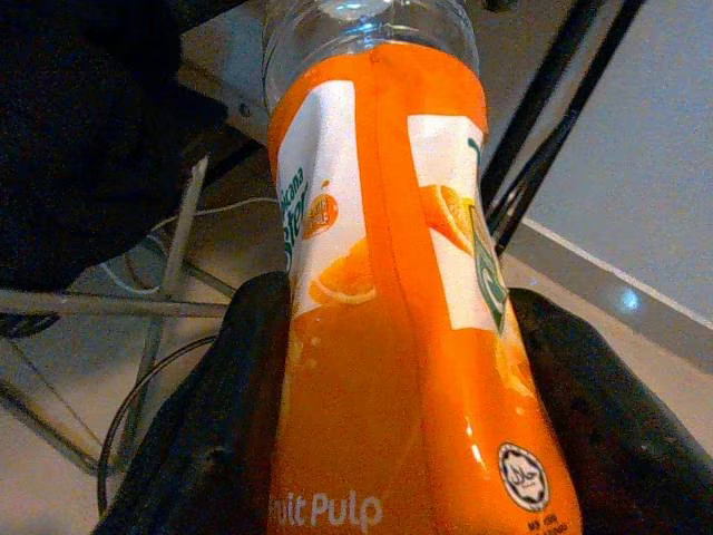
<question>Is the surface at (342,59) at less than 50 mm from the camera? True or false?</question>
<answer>false</answer>
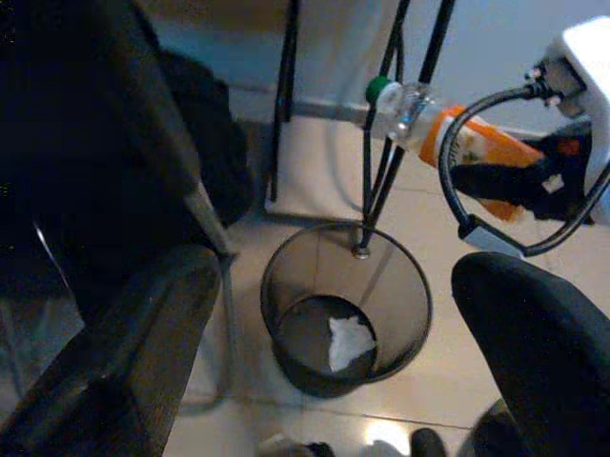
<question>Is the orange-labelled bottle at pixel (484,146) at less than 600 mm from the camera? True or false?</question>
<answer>true</answer>
